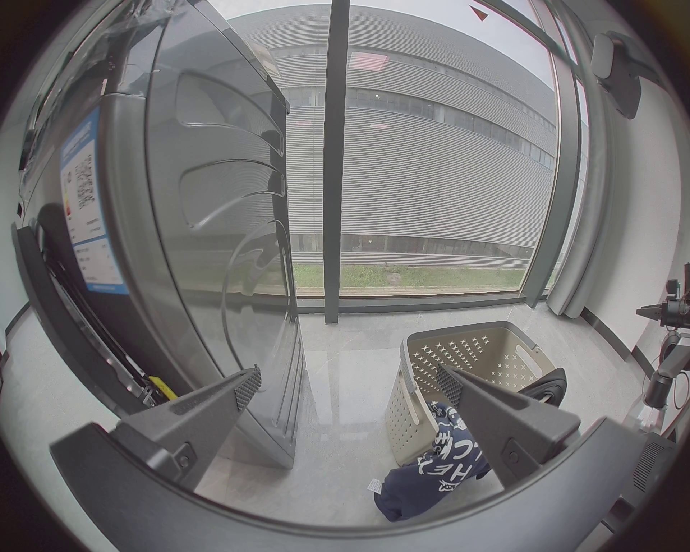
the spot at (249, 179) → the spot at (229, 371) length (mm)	232
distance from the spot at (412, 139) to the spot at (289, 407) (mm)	1073
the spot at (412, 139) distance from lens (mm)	690
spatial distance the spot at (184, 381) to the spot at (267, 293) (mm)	195
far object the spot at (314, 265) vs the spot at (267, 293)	spot at (314, 265)
